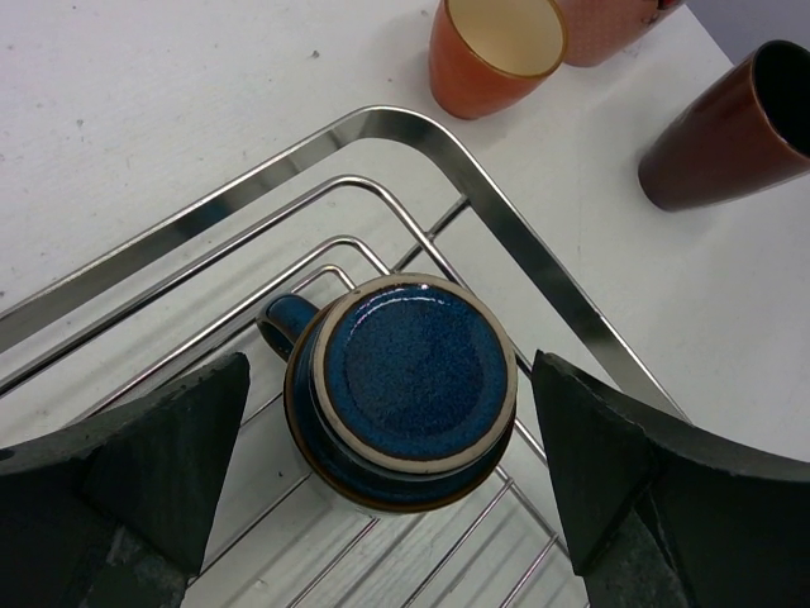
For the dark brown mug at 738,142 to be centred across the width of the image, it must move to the left.
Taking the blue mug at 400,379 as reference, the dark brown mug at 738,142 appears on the right side in the photo.
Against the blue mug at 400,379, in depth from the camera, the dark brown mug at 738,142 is farther.
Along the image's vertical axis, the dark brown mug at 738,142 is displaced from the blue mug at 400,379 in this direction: up.
